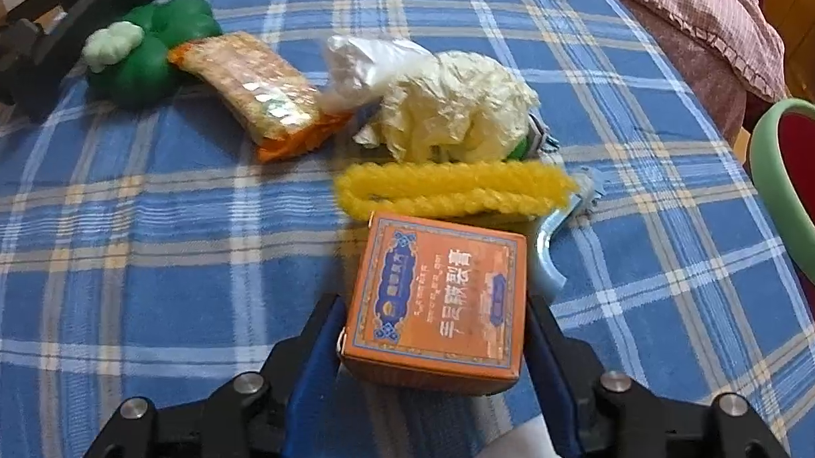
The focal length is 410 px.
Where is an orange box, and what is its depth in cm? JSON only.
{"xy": [436, 309], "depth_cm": 10.5}
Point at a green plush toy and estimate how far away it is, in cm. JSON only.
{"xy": [142, 76], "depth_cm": 17.6}
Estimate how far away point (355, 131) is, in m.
0.202
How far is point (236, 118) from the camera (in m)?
0.185
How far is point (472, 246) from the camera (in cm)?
11.7
